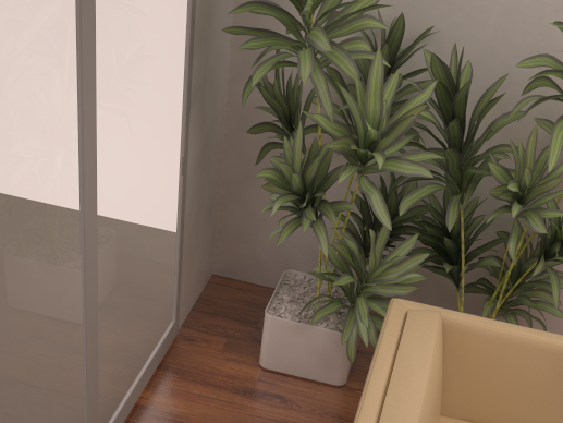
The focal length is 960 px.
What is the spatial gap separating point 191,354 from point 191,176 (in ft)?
2.77

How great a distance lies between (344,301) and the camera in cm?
453

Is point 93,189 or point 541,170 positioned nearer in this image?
point 93,189

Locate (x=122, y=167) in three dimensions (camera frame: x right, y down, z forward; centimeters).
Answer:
(-56, -15, 342)

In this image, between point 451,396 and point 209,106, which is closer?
point 451,396

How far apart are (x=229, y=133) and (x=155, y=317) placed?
1.05m

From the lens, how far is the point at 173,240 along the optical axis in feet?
13.9

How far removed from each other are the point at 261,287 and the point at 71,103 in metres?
2.38

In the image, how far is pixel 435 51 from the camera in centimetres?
434

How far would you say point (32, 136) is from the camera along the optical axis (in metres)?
2.66

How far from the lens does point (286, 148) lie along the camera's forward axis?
390 centimetres

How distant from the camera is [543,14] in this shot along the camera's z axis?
13.7 feet

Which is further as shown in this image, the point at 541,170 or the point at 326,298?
the point at 326,298

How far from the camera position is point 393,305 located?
3616 mm

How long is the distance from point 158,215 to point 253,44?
2.63 feet

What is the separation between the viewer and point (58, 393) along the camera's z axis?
3204mm

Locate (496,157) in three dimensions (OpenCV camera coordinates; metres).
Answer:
(0.91, -0.22, 4.16)

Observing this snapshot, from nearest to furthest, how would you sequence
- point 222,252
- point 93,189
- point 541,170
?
point 93,189, point 541,170, point 222,252

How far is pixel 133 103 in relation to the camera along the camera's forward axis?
341 cm

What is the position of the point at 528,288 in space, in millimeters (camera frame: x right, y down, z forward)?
(1142, 354, 4432)

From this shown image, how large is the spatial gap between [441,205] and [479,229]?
0.35 metres

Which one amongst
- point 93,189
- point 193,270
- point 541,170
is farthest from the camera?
point 193,270

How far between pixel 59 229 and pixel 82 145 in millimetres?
269
